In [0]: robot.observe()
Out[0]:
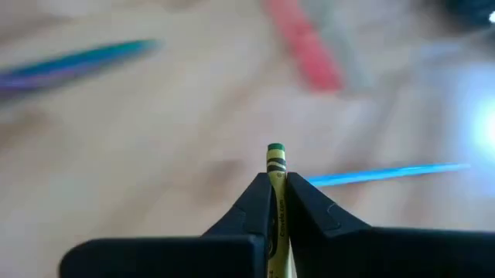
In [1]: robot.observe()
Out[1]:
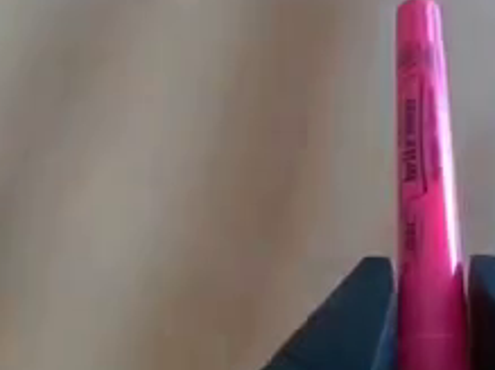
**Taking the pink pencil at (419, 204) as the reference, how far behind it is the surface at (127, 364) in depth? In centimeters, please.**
8.9cm

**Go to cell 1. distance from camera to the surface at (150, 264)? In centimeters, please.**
19.6cm

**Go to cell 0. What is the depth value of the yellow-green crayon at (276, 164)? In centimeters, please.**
10.6cm

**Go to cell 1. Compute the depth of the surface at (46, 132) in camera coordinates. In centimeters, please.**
19.1cm

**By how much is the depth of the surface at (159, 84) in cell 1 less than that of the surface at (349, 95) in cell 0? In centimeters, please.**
4.0cm

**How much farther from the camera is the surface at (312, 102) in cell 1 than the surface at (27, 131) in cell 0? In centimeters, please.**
7.0cm

